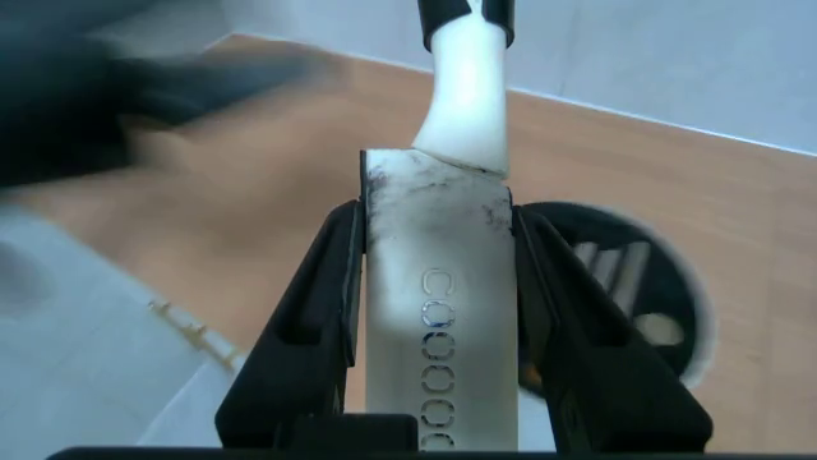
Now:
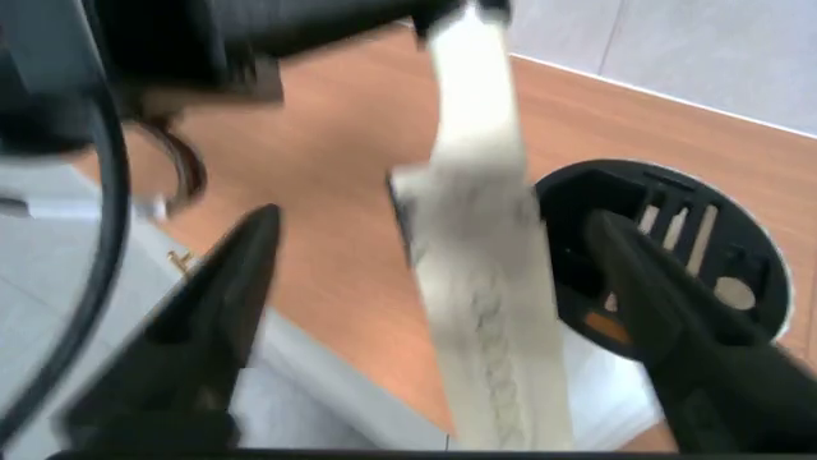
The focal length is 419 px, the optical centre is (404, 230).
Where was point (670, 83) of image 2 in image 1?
[627, 102]
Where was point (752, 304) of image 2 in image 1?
[680, 341]
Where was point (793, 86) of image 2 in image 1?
[739, 100]
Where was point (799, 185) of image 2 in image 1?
[755, 194]
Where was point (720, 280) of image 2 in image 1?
[650, 316]
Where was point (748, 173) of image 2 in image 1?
[707, 184]
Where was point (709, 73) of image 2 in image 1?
[661, 91]
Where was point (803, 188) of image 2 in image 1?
[759, 197]
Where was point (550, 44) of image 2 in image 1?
[510, 70]
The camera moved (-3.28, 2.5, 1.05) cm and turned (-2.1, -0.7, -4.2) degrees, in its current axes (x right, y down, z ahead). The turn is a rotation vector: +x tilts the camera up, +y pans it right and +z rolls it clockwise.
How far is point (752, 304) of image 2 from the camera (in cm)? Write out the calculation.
Match in image 1: (680, 341)
Lens distortion: small
Without the rotation = (680, 341) rotated by (2.1, 0.7, 4.2) degrees = (676, 346)
Parallax in x = 676 - 752 = -76 px
Pixels from centre = 676 - 404 = 272 px
Depth = (focal length * move right - pixels from centre * move ahead) / parallax = (419 * (-3.28) - 272 * 1.05) / (-76) = (-1374.32 - 285.6) / (-76) = -1659.92 / (-76) = 21.8 cm
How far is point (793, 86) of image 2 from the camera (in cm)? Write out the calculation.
Match in image 1: (739, 100)
Lens distortion: small
Without the rotation = (739, 100) rotated by (2.1, 0.7, 4.2) degrees = (761, 107)
Parallax in x = 761 - 793 = -32 px
Pixels from centre = 761 - 404 = 357 px
Depth = (focal length * move right - pixels from centre * move ahead) / parallax = (419 * (-3.28) - 357 * 1.05) / (-32) = (-1374.32 - 374.85) / (-32) = -1749.17 / (-32) = 54.7 cm
